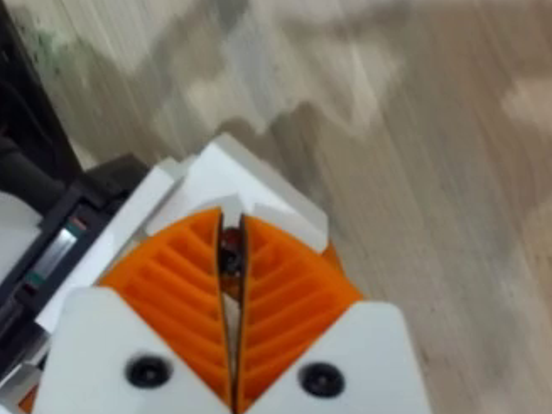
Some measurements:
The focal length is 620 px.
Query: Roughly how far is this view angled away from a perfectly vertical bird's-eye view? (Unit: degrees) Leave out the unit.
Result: 20
